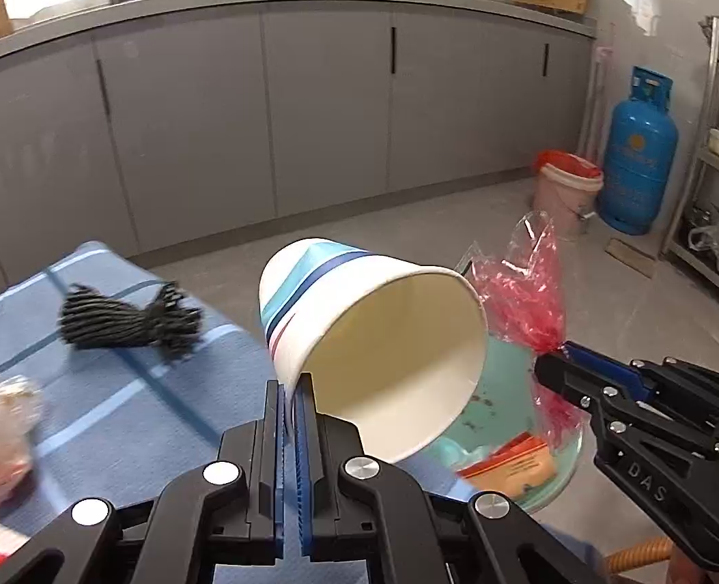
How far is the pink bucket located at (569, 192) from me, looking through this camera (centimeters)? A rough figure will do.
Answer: 128 centimeters
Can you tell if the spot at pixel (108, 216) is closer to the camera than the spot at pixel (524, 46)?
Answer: yes
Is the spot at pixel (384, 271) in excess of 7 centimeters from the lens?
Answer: yes
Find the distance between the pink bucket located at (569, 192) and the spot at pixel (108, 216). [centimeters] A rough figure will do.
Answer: 143 centimeters
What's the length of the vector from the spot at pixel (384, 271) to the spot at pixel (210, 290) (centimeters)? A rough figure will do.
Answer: 106 centimeters
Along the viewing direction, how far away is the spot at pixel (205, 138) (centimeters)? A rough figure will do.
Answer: 100 centimeters
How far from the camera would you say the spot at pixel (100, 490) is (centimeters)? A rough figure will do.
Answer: 20 centimeters
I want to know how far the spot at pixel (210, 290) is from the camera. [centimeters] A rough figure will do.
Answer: 109 centimeters
